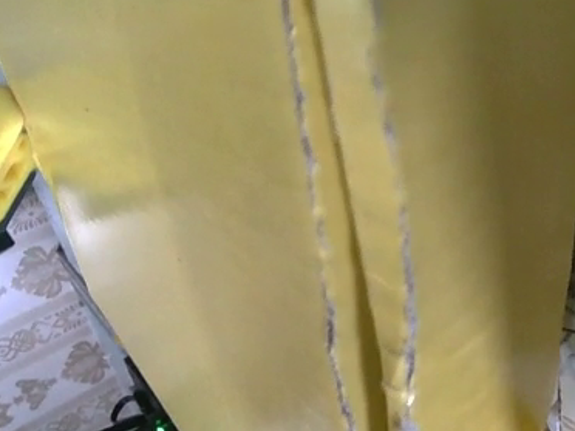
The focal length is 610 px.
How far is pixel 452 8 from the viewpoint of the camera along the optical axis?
0.166 ft

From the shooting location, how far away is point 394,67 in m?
0.049

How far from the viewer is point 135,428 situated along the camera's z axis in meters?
0.476

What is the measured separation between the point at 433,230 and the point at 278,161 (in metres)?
0.019

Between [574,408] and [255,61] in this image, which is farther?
[574,408]

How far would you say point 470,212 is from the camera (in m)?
0.059

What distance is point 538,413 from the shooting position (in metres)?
0.082

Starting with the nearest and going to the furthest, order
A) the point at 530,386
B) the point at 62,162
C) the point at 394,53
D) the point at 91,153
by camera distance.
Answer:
the point at 394,53
the point at 530,386
the point at 91,153
the point at 62,162

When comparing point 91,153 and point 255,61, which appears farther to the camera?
point 91,153

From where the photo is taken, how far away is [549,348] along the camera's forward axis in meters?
0.078

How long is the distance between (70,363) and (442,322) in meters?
0.772

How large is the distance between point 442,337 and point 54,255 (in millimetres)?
702

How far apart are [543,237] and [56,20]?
0.108 metres

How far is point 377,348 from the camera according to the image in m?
0.066

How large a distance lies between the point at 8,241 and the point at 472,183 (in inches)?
10.84

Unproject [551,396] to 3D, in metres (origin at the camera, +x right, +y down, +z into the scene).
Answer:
(0.038, 0.026, 0.083)

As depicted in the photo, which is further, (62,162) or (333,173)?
(62,162)

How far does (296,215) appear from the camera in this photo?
0.067 metres

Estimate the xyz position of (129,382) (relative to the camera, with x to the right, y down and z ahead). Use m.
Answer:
(-0.194, 0.206, 0.755)

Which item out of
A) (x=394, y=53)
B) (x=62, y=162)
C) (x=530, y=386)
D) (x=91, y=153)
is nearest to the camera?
(x=394, y=53)

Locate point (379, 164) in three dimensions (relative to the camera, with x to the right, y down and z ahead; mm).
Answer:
(8, -5, 54)

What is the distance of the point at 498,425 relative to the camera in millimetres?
76

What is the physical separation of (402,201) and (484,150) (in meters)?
0.011
